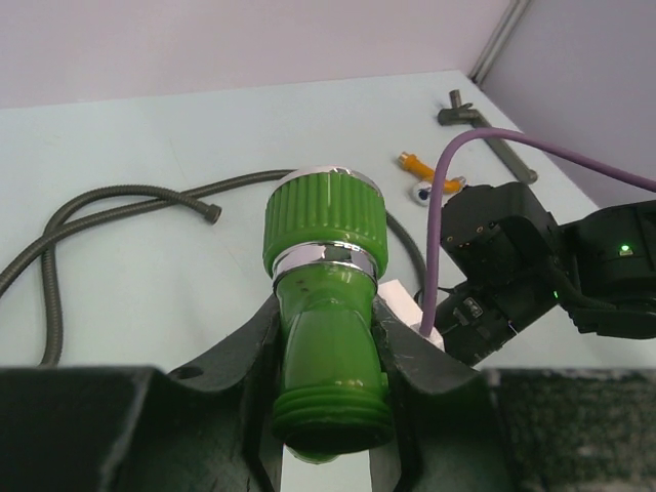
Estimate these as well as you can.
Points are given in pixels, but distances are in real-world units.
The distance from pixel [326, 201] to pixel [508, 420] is 8.4 centimeters.
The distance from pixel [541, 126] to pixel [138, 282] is 84.3 centimeters.
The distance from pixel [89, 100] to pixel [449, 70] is 72.0 centimeters.
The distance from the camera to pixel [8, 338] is 36.4 centimeters.
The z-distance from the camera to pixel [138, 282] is 42.8 centimeters.
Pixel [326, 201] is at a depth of 11.0 centimeters.
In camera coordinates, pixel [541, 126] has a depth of 85.7 centimeters.
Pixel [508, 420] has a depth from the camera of 3.2 centimeters.
